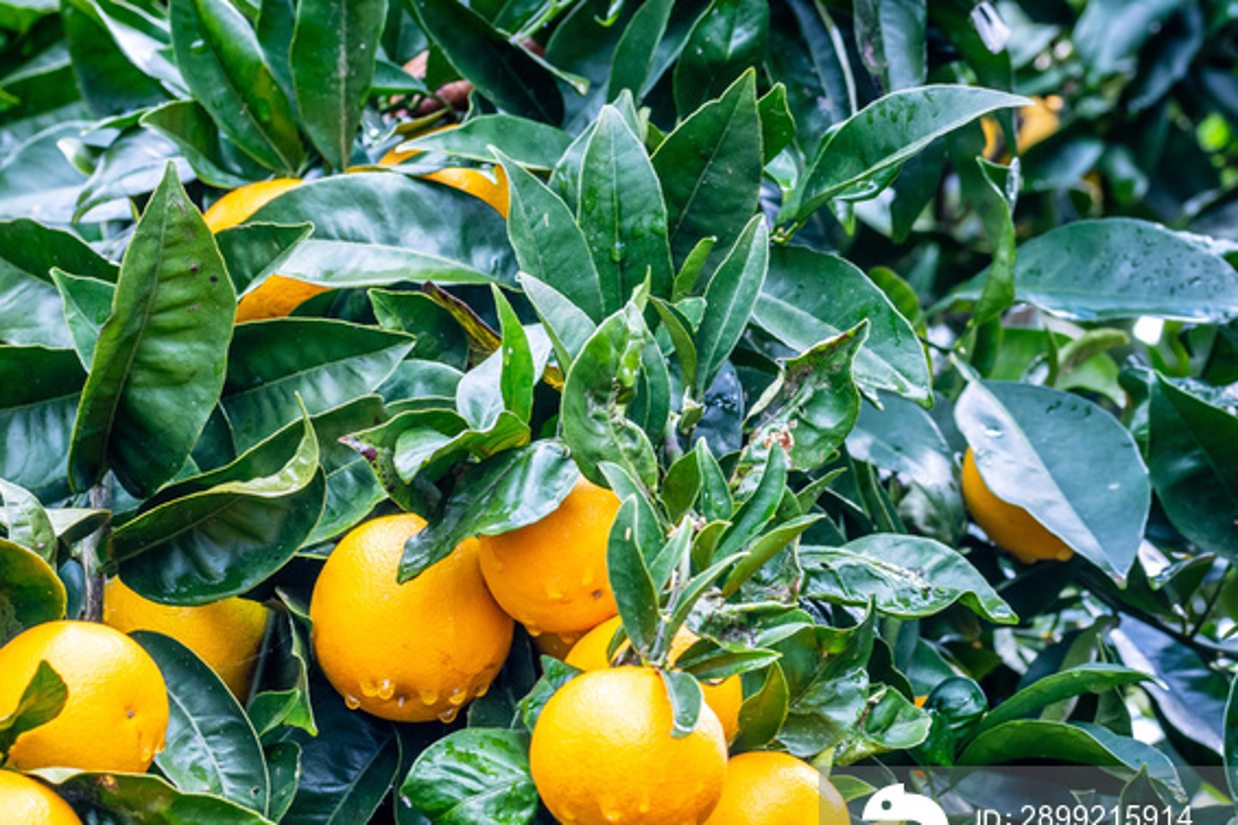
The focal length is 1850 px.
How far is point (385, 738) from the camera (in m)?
0.728
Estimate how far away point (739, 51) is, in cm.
82.4
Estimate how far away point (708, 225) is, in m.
0.755
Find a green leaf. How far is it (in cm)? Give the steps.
Position in the image: (158, 350)
Endpoints: (127, 485), (175, 171)
Size in pixels = √((175 - 127)² + (485 - 171)²) = 318 px
Actual size ≈ 11.1 cm
Distance from the camera = focal length · actual size / size in pixels = 1850 · 11.1 / 318 = 64.6 cm
